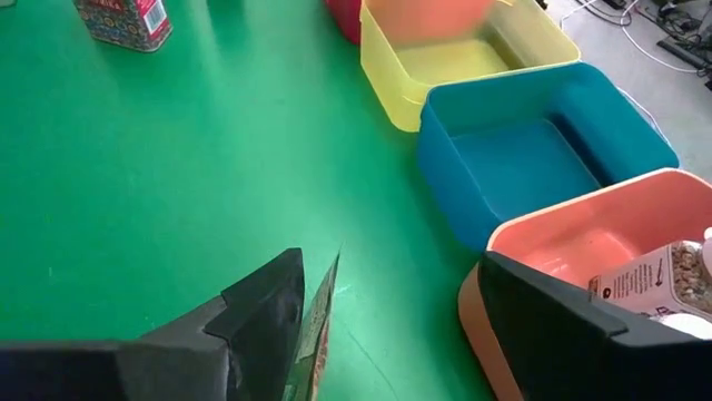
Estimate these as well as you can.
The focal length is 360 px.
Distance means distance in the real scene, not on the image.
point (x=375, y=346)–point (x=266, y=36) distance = 323 mm
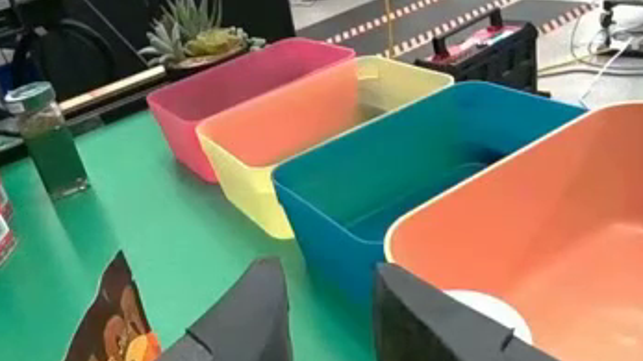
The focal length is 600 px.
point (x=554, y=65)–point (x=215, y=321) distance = 3012 mm
